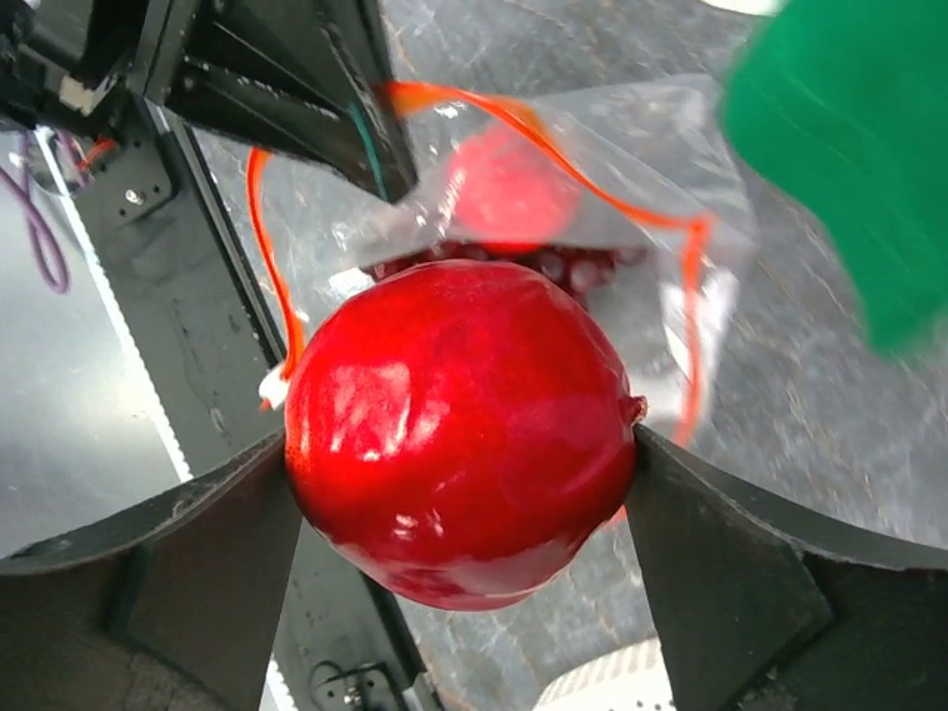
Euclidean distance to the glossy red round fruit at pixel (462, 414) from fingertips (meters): 0.047
